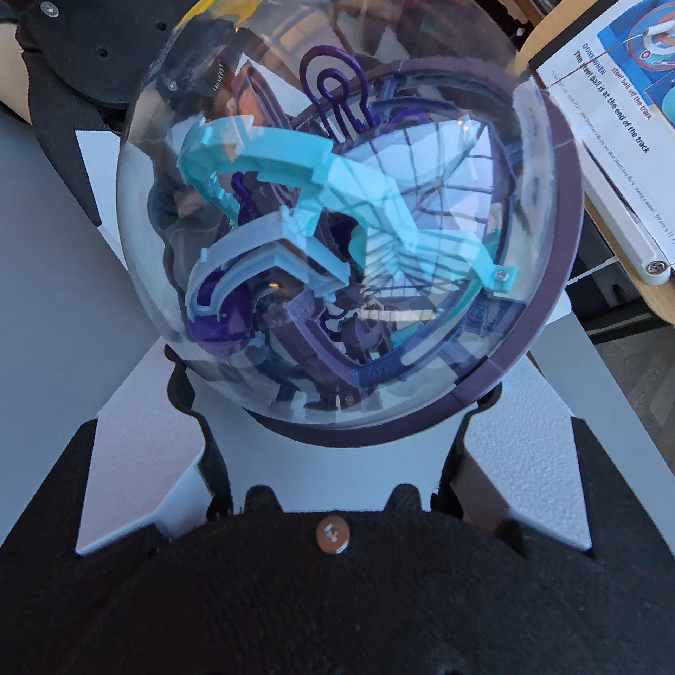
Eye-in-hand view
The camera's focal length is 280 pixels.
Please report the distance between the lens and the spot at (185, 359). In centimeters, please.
~10.1 cm
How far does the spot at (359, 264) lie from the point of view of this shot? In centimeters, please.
~8.0 cm
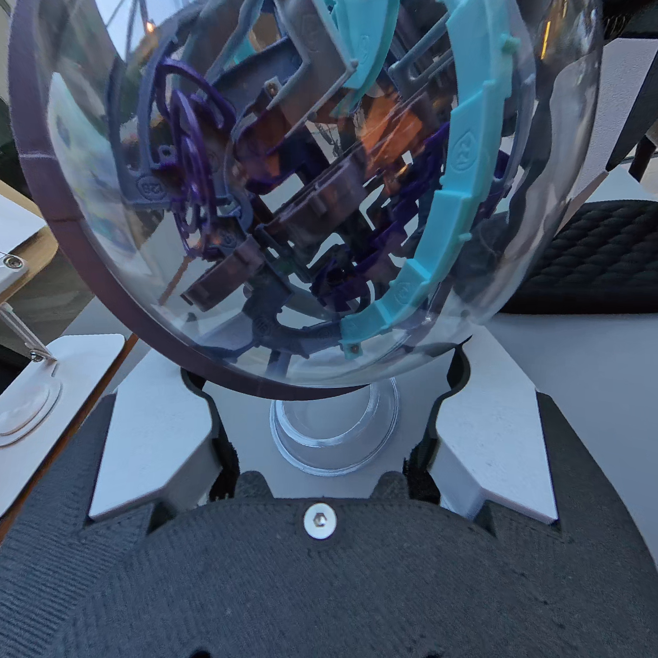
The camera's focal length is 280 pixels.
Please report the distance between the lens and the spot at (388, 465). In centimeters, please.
~19.6 cm
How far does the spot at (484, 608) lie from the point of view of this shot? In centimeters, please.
~4.1 cm
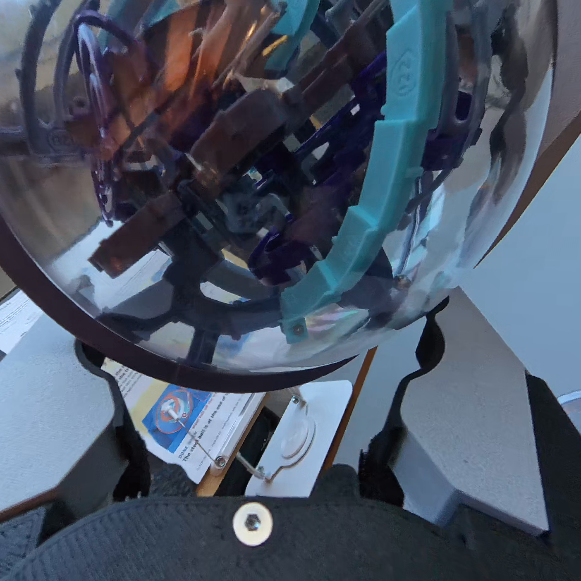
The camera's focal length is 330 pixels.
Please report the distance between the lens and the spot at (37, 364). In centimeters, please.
~7.8 cm
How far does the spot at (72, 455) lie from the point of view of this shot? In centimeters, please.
~6.0 cm
